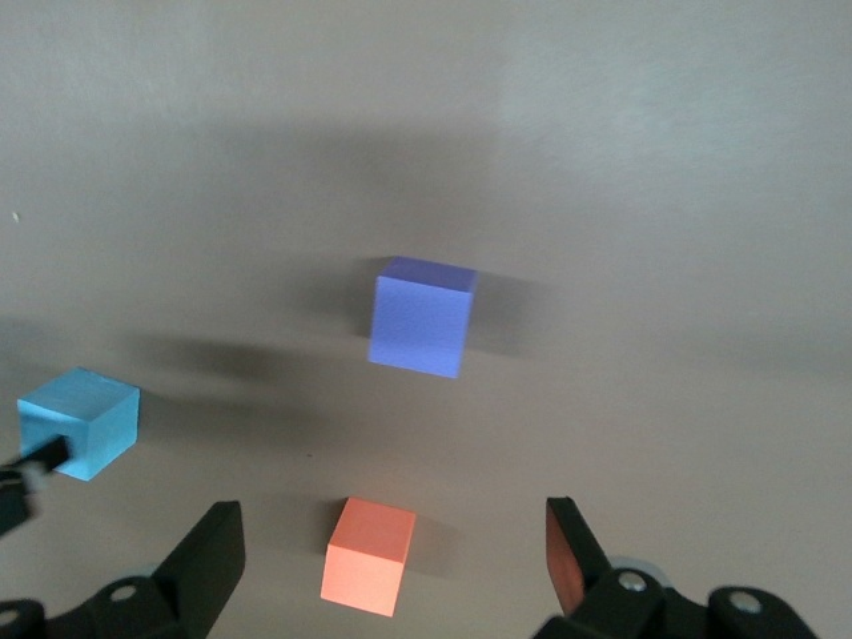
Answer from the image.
When the purple block at pixel (422, 317) is moved to the orange block at pixel (369, 557), is the motion up or down in the image? down
Judging by the photo, is the blue block at pixel (80, 422) more to the left or more to the right than the purple block at pixel (422, 317)? left
Hey, how would you shift the blue block at pixel (80, 422) so it ends up where the orange block at pixel (369, 557) is? Use the camera's left/right, up/down and forward/back. A rough figure will do. right by 22 centimeters; down by 11 centimeters; forward by 1 centimeter
Does the purple block at pixel (422, 317) measure more than 9.3 centimeters in width? Return a boolean. false
